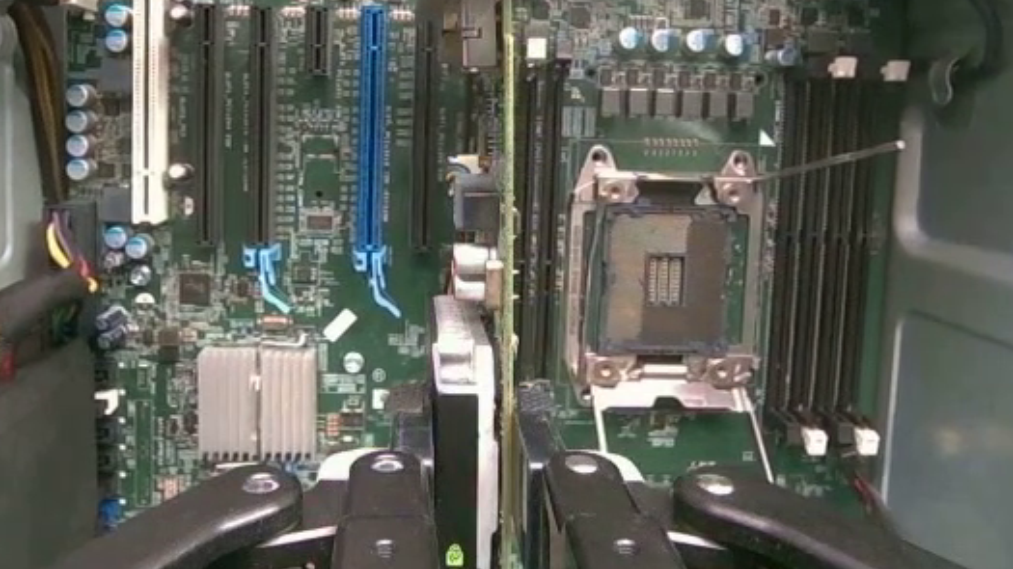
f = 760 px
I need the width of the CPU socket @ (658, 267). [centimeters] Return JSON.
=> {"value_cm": 7.6}
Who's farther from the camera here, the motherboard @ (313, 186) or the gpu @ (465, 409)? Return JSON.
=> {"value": "motherboard"}
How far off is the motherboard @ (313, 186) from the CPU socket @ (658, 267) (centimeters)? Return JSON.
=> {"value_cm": 13.8}
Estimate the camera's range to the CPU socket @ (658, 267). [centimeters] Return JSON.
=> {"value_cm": 29.7}
